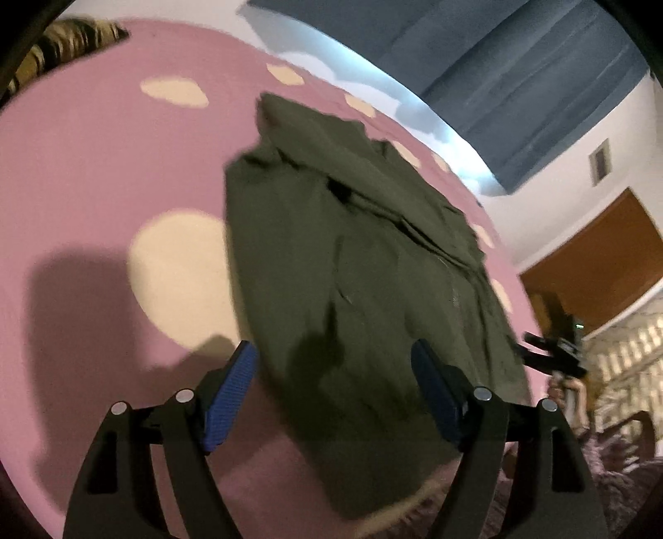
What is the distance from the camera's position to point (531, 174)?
924 millimetres

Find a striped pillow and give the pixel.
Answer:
(54,45)

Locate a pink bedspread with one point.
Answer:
(83, 174)

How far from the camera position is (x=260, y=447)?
4.14 inches

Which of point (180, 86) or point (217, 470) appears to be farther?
point (180, 86)

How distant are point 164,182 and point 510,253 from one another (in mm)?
2203

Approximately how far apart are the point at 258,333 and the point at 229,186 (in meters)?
0.12

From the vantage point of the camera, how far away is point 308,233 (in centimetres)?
18.3

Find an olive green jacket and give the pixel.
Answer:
[365, 257]

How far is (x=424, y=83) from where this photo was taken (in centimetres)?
64.8

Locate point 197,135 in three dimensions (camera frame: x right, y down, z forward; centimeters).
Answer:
(-13.0, -14.0, 19.4)

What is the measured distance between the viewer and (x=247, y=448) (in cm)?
10.2

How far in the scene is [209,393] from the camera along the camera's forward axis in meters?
0.07

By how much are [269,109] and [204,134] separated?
12.4 cm

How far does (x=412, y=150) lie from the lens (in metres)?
0.63

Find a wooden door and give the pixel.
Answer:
(597, 265)

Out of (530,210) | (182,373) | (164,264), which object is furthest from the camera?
(530,210)

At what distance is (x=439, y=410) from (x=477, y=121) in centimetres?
110.6

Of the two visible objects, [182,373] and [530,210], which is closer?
[182,373]

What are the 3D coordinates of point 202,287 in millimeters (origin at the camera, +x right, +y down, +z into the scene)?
(-74, 5, 132)

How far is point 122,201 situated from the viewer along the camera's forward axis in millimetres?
120

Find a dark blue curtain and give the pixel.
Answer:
(497, 70)
